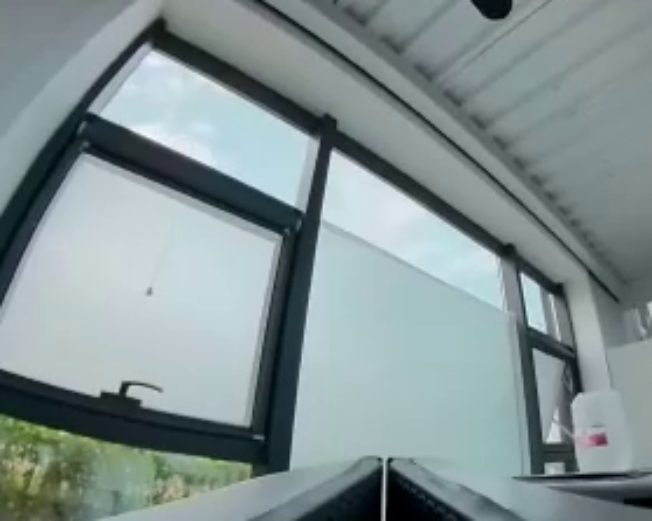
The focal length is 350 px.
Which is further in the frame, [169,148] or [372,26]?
[372,26]

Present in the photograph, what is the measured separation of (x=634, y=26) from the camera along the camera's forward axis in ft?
4.121

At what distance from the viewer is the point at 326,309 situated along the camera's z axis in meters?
1.408

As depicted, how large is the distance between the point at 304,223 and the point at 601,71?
1.902 metres

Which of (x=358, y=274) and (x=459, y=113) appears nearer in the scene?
(x=358, y=274)

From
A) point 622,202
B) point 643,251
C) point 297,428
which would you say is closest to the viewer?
point 297,428

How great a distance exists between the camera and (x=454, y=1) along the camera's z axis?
4.786ft

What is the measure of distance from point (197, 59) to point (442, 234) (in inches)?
67.06

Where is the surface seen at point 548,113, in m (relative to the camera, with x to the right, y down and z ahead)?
(1.360, -0.960, 1.867)

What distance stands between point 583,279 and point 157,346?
3376 mm

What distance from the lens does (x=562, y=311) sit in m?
2.790

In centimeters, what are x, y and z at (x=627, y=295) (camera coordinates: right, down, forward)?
(354.7, 37.6, 324.6)

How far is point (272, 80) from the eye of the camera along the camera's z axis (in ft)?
5.473

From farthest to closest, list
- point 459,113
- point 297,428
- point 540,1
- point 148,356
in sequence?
1. point 459,113
2. point 540,1
3. point 297,428
4. point 148,356

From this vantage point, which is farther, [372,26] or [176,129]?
[372,26]

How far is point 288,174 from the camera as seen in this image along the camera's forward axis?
5.385ft

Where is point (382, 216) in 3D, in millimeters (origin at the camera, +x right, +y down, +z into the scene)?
(304, -247, 1910)

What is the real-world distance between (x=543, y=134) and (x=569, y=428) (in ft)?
7.381

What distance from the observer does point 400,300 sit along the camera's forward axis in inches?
66.46

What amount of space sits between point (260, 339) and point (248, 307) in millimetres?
124

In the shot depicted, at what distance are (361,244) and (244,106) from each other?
87.9 cm

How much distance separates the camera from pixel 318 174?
1.587 meters

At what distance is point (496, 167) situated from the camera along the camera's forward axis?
2.043 metres
